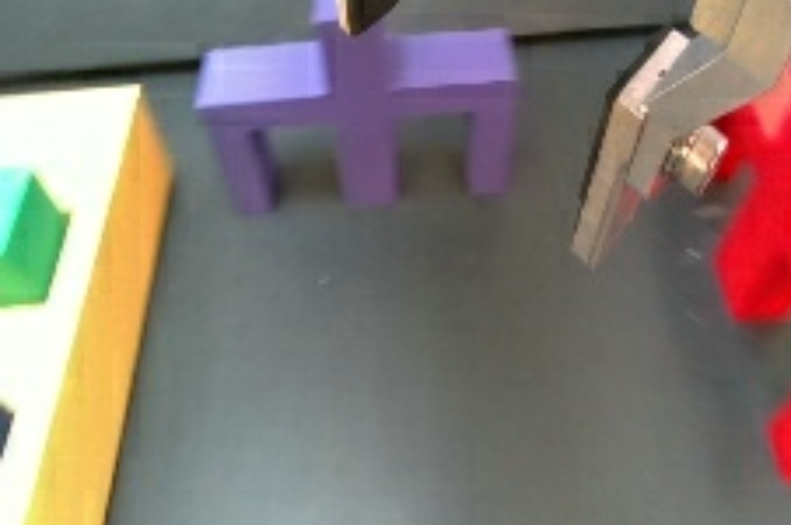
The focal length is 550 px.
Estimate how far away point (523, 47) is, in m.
0.385
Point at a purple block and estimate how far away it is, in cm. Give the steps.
Position in the image: (362, 85)
Edge pixels: (196, 98), (517, 73)
Size in pixels = √((517 − 196)² + (98 − 73)²) = 322 px
Real size ≈ 15.8 cm
Depth = focal length × real size / size in pixels = 550 × 15.8 / 322 = 27.0 cm
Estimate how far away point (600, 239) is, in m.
0.128
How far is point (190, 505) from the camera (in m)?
0.242
